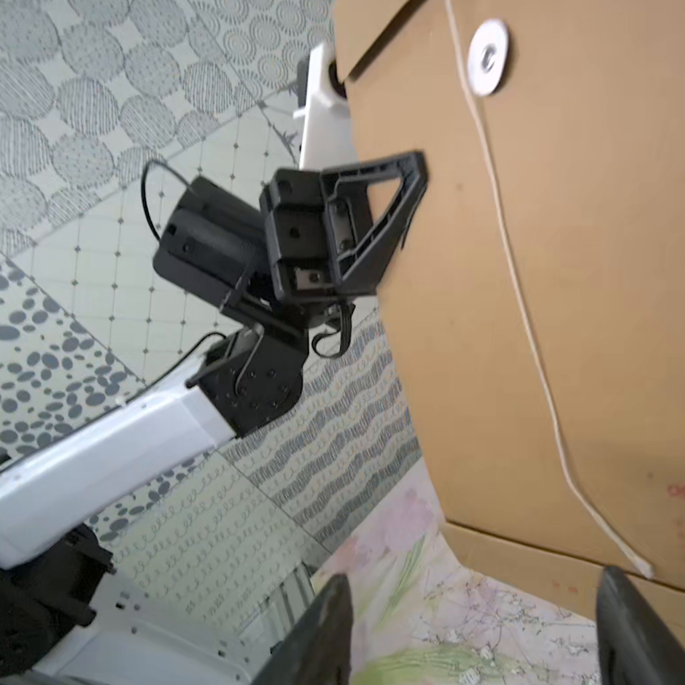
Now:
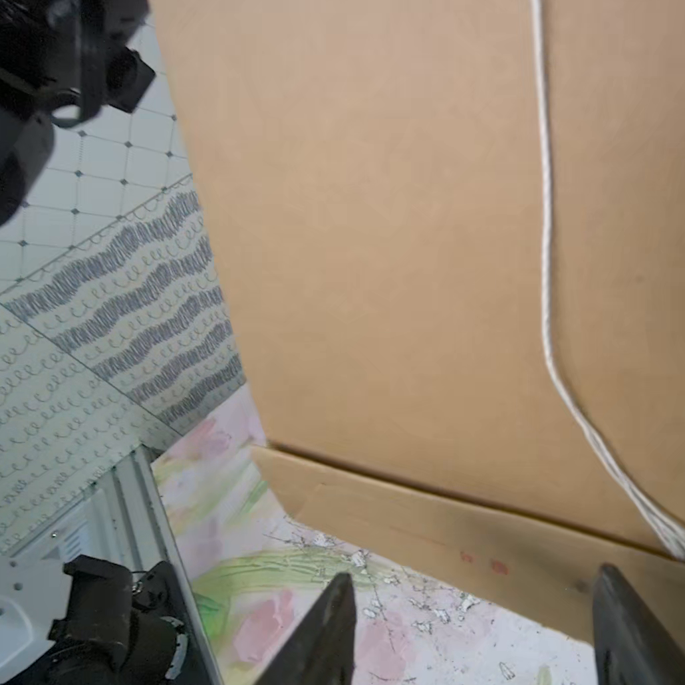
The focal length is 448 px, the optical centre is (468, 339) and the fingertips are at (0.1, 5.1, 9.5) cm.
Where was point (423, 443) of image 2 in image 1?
[522, 519]
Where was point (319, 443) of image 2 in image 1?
[473, 520]
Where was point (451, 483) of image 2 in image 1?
[538, 540]
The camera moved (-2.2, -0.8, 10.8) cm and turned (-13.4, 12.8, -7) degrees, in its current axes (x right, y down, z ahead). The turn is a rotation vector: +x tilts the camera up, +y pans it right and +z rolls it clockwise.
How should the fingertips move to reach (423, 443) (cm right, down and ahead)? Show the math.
In image 1: (522, 519)
Lens distortion: small, but non-square pixels can throw off triangulation
Depth: about 12.6 cm
Right of the camera: about -1.3 cm
Down from the camera: about 2.7 cm
From the fingertips = (right, down, depth) - fingertips = (-1.3, 2.7, 12.6) - (0.1, 5.1, 9.5) = (-1.4, -2.4, 3.1) cm
Between the fingers? no
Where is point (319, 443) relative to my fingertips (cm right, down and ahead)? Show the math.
In image 1: (473, 520)
Lens distortion: small, but non-square pixels can throw off triangulation
Depth: about 14.7 cm
Right of the camera: about -4.9 cm
Down from the camera: about 3.2 cm
From the fingertips = (right, down, depth) - fingertips = (-4.9, 3.2, 14.7) - (0.1, 5.1, 9.5) = (-5.0, -1.9, 5.2) cm
Between the fingers? no
